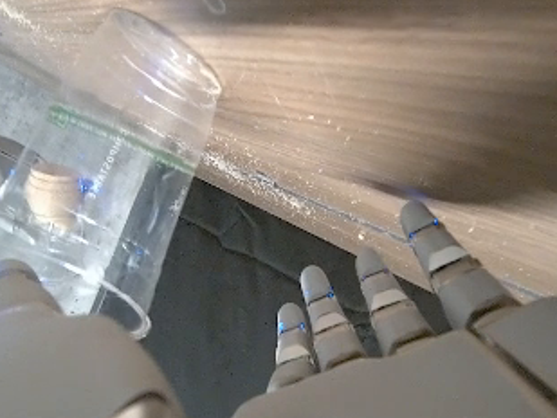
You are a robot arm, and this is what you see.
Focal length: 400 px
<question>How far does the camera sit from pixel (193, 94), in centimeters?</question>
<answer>20.3 cm</answer>
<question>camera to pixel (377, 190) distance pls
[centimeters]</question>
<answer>23.6 cm</answer>
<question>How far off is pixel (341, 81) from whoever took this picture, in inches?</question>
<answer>5.6 in</answer>
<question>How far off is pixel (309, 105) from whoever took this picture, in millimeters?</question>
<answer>177 mm</answer>
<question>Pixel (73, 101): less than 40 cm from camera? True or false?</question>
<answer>true</answer>
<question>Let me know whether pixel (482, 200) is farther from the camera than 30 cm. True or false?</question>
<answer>false</answer>
